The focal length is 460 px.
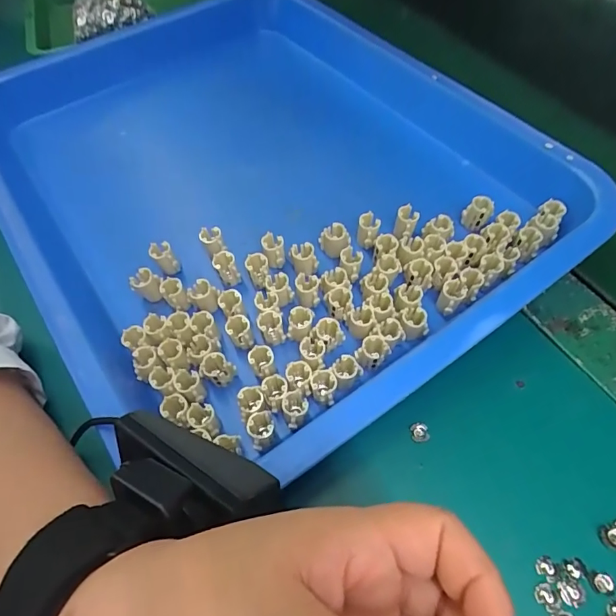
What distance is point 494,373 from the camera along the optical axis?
0.269 m

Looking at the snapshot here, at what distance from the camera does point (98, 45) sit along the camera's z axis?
16.77 inches

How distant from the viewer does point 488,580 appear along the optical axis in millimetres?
134

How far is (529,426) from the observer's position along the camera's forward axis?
0.252 meters

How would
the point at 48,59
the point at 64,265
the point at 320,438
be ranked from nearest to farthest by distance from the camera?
the point at 320,438
the point at 64,265
the point at 48,59

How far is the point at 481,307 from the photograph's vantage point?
9.77 inches

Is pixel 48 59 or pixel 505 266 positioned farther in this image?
pixel 48 59

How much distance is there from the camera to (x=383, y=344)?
10.11 inches

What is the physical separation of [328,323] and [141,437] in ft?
0.398

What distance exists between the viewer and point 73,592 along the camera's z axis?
5.33 inches

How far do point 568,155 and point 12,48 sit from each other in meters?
0.540

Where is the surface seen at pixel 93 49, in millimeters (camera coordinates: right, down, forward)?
(-199, -240, 425)

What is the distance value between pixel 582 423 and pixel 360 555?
0.578 feet

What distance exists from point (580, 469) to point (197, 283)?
0.772 feet

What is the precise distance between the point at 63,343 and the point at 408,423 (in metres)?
0.202

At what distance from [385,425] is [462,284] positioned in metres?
0.097

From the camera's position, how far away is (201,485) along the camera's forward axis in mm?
168

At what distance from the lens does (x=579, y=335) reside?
27.7 cm

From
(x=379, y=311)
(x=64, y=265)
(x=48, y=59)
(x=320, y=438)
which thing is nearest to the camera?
(x=320, y=438)

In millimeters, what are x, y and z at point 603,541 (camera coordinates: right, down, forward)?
(141, 111, 216)

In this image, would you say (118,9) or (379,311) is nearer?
(379,311)

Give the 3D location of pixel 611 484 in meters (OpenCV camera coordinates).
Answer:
(0.155, 0.090, 0.230)
